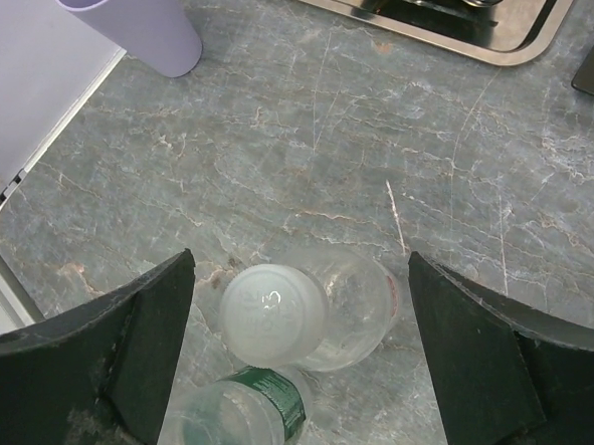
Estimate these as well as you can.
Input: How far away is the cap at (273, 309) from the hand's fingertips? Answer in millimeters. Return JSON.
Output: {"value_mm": 31}
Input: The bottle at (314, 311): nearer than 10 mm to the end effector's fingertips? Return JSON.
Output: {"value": false}
